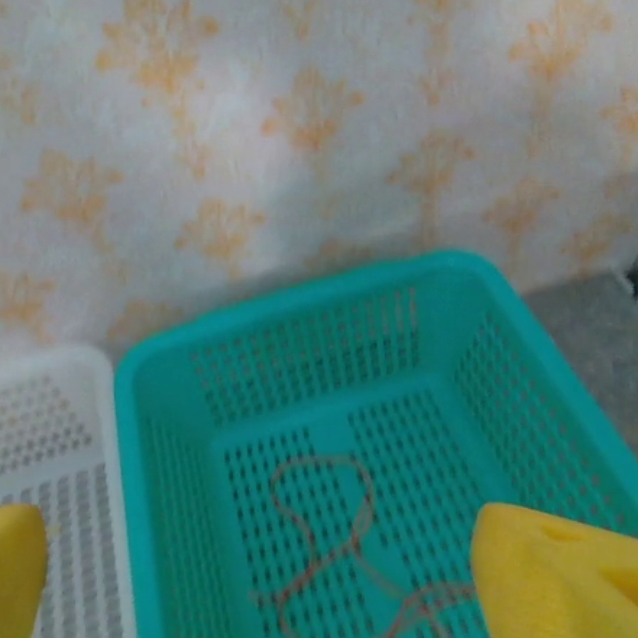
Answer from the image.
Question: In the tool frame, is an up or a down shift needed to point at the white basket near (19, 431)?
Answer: Move down.

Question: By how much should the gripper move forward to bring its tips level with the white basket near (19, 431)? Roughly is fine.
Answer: 28 centimetres ahead.

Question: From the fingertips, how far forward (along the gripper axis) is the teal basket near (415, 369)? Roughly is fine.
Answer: Roughly 31 centimetres ahead of the tips.

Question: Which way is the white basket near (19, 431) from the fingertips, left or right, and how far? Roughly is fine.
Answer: 19 centimetres left.

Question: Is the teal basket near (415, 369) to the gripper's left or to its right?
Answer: The teal basket near (415, 369)? right.

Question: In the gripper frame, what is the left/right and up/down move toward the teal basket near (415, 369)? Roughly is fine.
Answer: Shift 12 centimetres right and 16 centimetres down.

